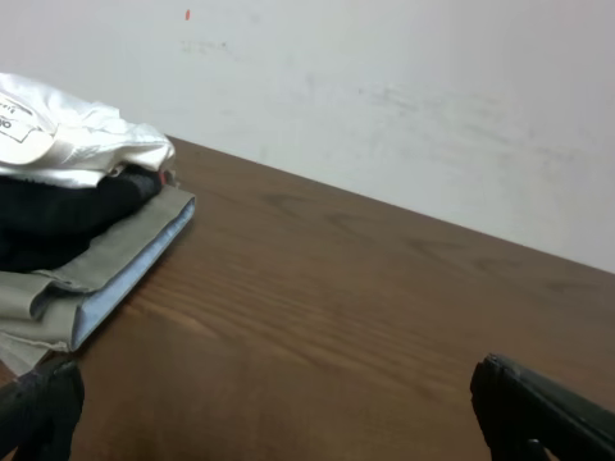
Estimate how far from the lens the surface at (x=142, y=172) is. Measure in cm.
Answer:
34.4
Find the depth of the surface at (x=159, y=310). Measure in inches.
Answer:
12.5
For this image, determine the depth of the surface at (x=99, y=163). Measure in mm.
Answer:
297
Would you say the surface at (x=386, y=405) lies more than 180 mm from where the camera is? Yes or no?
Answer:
yes
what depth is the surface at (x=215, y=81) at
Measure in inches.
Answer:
22.4
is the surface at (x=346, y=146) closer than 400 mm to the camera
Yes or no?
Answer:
no
